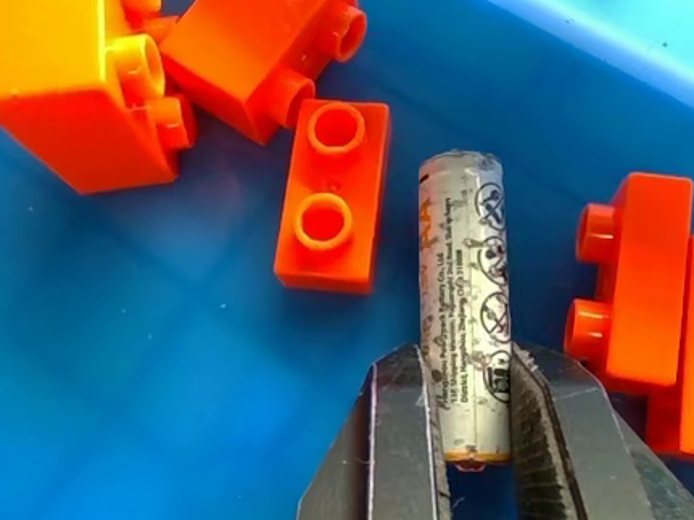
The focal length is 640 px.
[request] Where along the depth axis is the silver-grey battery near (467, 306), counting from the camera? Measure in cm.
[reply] Maybe 9.6 cm.
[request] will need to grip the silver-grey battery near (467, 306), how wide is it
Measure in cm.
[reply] roughly 1.3 cm
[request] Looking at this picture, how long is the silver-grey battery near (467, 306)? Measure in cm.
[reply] Probably 4.9 cm.
